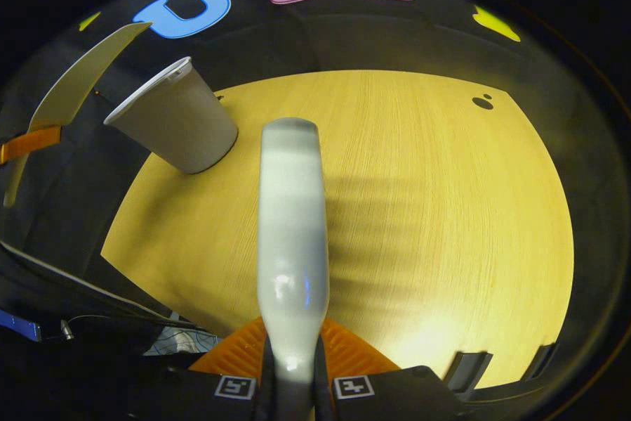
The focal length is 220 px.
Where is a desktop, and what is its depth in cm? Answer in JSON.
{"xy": [432, 204], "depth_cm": 26.3}
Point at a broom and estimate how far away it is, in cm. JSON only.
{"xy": [292, 240], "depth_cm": 10.7}
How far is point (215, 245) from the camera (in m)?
0.383
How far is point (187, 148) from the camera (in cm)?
40.8
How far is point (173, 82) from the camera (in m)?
0.271
